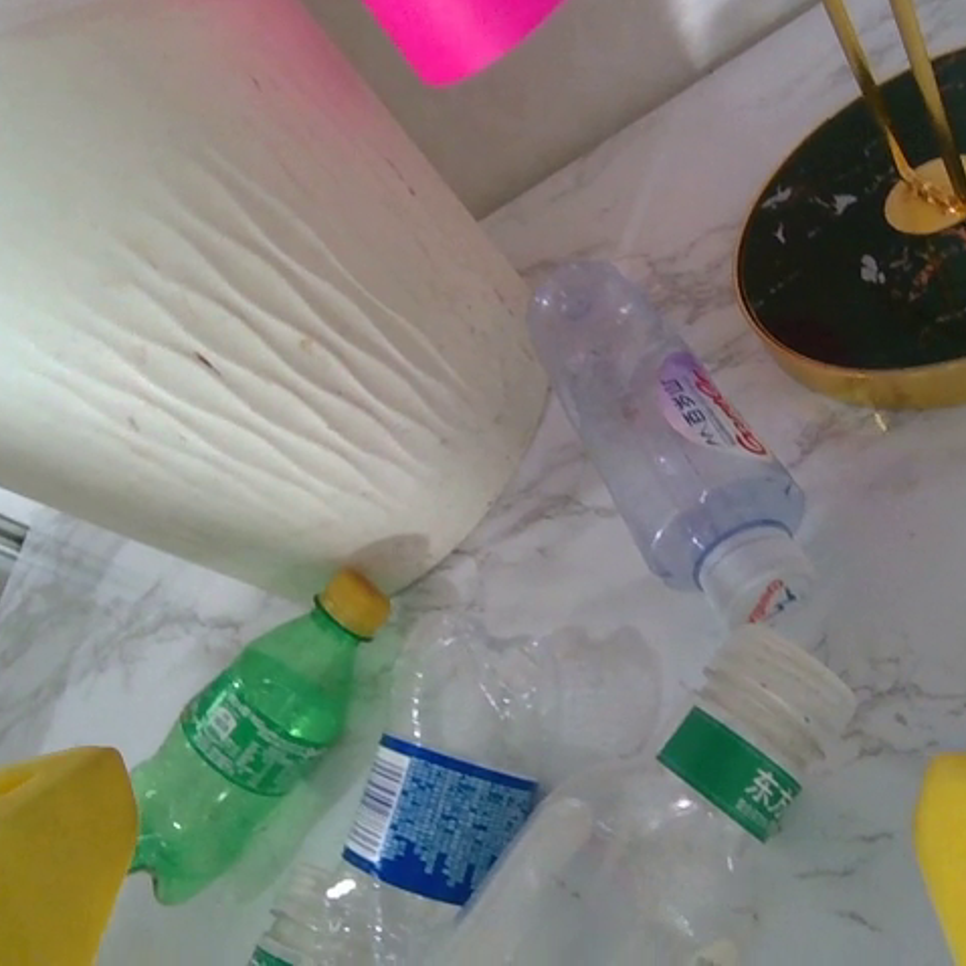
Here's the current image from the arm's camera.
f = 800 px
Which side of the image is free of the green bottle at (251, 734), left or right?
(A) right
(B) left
A
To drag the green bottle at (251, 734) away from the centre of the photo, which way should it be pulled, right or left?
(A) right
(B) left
B
